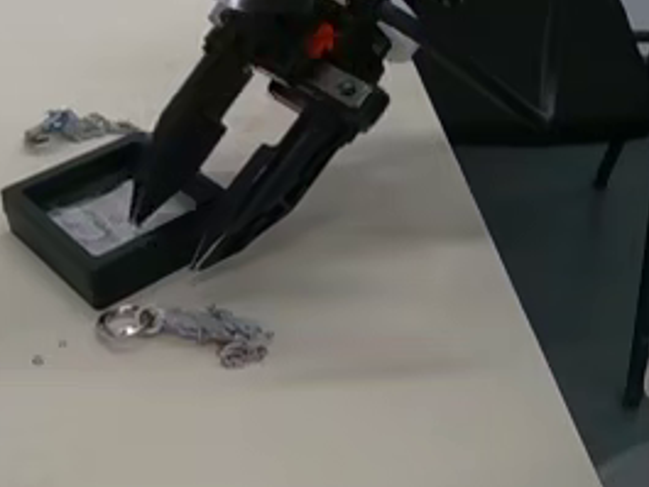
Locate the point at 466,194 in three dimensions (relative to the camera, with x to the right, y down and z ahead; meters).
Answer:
(0.057, -0.020, 0.407)

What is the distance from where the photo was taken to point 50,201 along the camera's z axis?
0.384m

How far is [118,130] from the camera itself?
0.450m

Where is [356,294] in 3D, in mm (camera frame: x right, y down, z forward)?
(11, 19, 360)

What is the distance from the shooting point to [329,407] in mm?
319

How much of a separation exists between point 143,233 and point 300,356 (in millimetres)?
79

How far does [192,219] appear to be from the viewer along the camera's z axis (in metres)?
0.368

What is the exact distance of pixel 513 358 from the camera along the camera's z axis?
33.6 centimetres

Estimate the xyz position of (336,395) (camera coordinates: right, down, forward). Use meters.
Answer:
(0.004, 0.051, 0.323)

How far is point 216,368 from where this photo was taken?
1.088 ft

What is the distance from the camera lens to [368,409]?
1.043 feet

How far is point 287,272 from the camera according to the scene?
37.0 centimetres

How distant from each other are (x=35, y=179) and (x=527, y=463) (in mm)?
215

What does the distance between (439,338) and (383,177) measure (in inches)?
3.84

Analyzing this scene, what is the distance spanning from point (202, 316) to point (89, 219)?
0.232 feet

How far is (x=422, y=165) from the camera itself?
0.425 m
